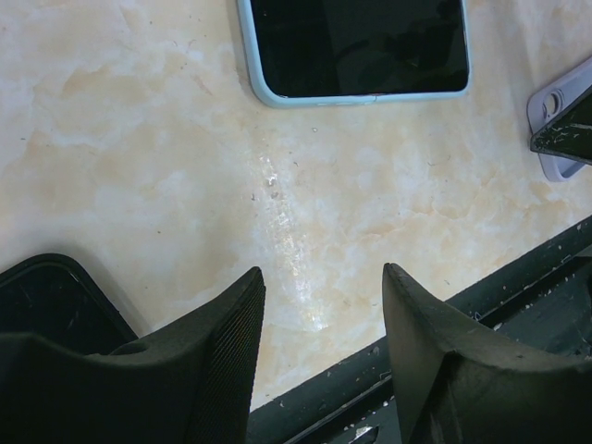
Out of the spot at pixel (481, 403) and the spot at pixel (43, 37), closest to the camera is the spot at pixel (481, 403).
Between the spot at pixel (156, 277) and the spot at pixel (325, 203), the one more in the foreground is the spot at pixel (156, 277).
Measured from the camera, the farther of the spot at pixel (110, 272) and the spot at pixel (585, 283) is the spot at pixel (585, 283).
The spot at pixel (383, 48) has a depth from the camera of 227 millimeters.
